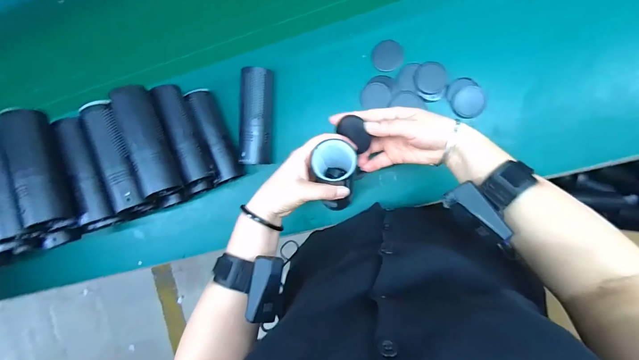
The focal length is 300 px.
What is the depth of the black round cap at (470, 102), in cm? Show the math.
Edges: (450, 101), (485, 101)
Physical size ≈ 5.8 cm
Size in pixels = 485 − 450 = 35 px
Depth = focal length × physical size / size in pixels = 300 × 5.8 / 35 = 49.7 cm
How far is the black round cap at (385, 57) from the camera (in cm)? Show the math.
Edges: (370, 55), (403, 55)
Physical size ≈ 5.6 cm
Size in pixels = 403 − 370 = 33 px
Depth = focal length × physical size / size in pixels = 300 × 5.6 / 33 = 50.9 cm
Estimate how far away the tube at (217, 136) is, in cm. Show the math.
Edges: (197, 89), (229, 180)
Physical size ≈ 17.4 cm
Size in pixels = √((229 − 197)² + (180 − 89)²) = 96 px
Depth = focal length × physical size / size in pixels = 300 × 17.4 / 96 = 54.4 cm
